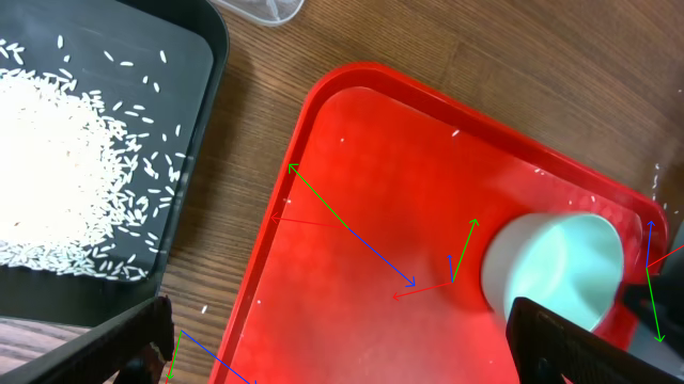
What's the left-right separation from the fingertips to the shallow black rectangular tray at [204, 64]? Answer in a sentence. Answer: The left/right gap between the gripper fingers and the shallow black rectangular tray at [204, 64] measures 8.6 centimeters left.
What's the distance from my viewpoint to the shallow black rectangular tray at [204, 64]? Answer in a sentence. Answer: The image puts the shallow black rectangular tray at [204, 64] at a depth of 21.6 centimeters.
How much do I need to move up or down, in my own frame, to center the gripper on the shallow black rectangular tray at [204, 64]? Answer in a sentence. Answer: In the eye-in-hand camera, the up/down gap between the gripper's aim and the shallow black rectangular tray at [204, 64] is 5.0 centimeters up.
